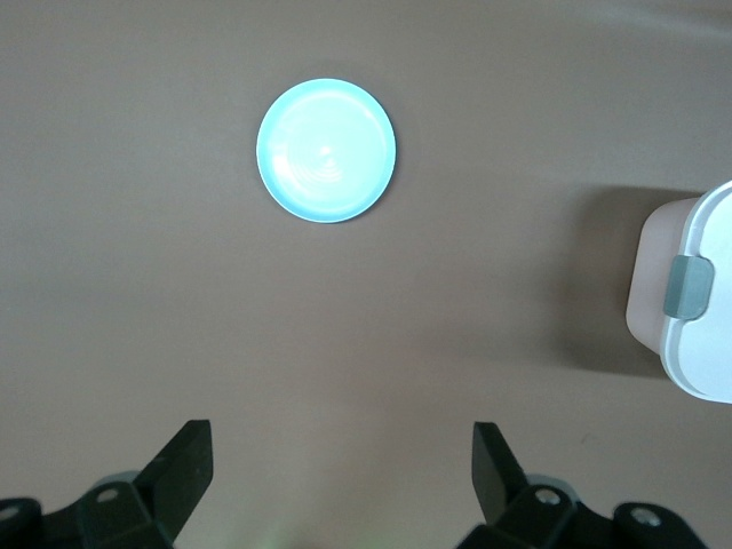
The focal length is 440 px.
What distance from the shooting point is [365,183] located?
0.60 metres

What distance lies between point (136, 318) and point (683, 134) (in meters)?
0.80

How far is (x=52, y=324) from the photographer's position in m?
0.67

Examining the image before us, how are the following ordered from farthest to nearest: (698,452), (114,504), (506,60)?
(698,452), (506,60), (114,504)

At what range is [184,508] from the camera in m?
0.13

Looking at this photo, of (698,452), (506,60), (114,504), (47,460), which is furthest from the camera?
(47,460)

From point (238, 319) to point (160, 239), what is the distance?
0.525ft

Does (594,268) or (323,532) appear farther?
(323,532)

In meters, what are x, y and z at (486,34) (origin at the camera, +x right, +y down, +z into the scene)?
(0.151, -0.316, 0.569)

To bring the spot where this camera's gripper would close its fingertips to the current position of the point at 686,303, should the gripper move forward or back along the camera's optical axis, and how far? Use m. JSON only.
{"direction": "forward", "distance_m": 0.286}

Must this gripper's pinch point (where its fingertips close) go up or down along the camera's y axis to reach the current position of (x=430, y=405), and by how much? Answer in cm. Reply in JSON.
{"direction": "down", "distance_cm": 12.2}

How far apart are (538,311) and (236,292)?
0.43 metres

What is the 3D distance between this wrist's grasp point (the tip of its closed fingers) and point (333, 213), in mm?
468

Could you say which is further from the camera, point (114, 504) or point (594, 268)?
point (594, 268)

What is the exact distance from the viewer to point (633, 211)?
591 mm

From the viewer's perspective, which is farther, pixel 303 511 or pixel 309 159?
pixel 303 511

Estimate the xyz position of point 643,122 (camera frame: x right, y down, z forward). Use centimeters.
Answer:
(35.7, -20.4, 57.3)

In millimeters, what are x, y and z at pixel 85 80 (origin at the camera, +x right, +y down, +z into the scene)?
(-395, -276, 609)

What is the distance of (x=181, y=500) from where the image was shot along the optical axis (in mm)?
127

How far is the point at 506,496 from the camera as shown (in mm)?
115

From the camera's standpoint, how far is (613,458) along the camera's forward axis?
2.113ft

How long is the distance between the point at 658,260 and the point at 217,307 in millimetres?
582

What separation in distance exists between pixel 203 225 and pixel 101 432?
371 mm

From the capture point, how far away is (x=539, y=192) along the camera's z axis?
0.59 m

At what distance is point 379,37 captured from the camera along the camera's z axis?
57.7 cm

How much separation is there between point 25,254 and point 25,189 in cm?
9.6

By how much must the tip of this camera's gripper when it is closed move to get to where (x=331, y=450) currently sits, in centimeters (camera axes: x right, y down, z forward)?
(-4.8, 19.6, 50.5)
